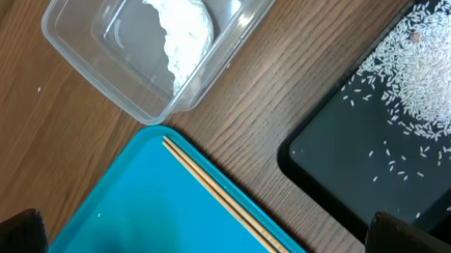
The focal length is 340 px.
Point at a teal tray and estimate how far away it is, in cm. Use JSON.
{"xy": [150, 240], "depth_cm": 45.7}
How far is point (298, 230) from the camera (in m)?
0.397
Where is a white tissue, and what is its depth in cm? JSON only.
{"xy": [185, 20], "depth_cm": 38.9}
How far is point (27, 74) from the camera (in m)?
0.515
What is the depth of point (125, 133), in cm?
46.6
